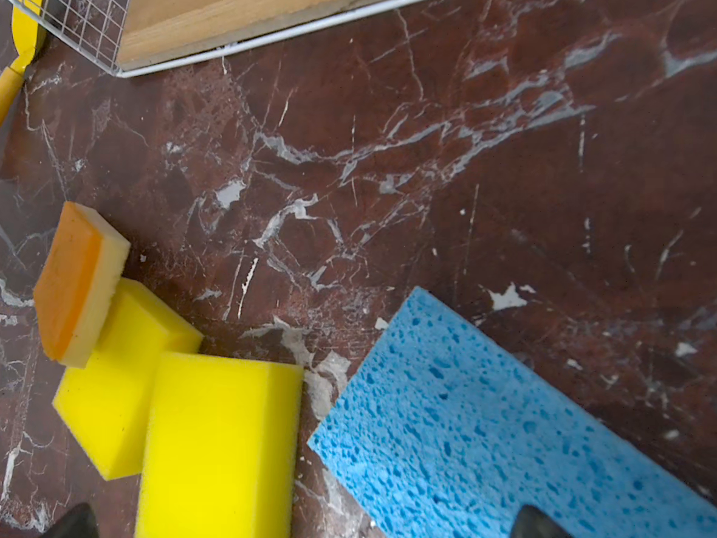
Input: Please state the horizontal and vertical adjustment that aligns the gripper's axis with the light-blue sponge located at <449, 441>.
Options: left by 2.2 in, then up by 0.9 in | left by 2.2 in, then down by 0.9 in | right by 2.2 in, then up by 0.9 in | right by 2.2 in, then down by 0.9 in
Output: right by 2.2 in, then down by 0.9 in
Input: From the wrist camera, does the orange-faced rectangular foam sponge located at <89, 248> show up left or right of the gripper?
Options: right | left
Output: left
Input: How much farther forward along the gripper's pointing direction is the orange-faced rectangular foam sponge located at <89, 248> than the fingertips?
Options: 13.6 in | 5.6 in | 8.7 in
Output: 5.6 in
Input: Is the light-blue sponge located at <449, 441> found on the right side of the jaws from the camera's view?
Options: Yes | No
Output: Yes
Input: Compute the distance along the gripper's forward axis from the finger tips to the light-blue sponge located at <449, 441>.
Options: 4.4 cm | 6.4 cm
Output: 4.4 cm
